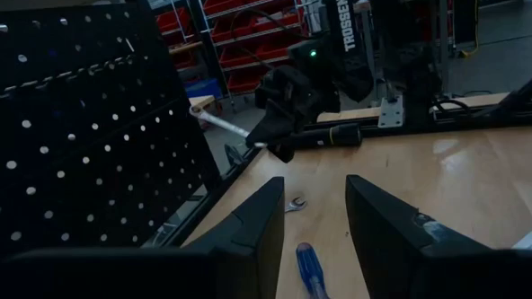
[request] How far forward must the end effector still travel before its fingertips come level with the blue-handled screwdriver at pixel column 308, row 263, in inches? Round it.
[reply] 7 in
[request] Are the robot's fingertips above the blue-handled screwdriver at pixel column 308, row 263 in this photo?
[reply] yes
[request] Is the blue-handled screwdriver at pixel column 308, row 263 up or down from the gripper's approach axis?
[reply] down
